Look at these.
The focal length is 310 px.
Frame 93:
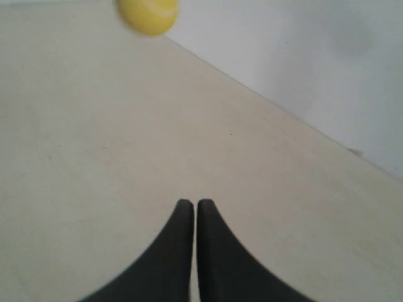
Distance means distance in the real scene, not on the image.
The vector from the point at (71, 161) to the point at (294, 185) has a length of 28.0cm.
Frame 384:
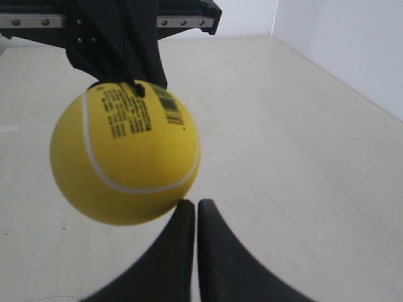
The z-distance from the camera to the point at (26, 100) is 52.2cm.
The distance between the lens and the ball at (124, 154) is 9.9cm.
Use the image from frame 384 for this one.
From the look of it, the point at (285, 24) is 84.2cm from the camera.
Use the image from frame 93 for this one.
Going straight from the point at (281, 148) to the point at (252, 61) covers 19.4cm.
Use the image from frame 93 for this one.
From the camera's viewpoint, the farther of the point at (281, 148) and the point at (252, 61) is the point at (252, 61).
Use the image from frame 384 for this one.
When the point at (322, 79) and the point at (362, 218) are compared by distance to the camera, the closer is the point at (362, 218).
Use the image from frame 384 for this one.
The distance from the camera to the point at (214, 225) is 9.4cm.
